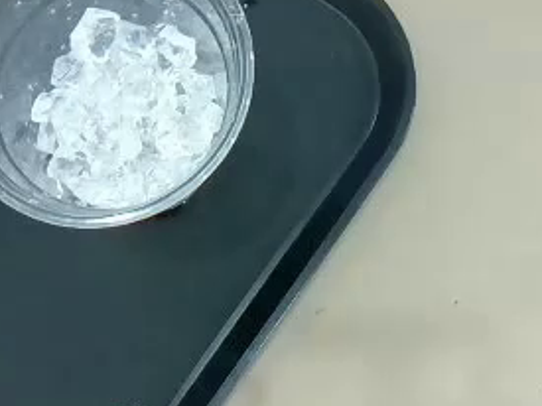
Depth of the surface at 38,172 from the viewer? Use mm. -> 236
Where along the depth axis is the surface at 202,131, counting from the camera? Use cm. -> 24.0
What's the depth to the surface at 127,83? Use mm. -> 242
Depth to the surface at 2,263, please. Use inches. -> 11.6
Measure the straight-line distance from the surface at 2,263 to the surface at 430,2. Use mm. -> 229
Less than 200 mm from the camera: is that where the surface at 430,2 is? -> No
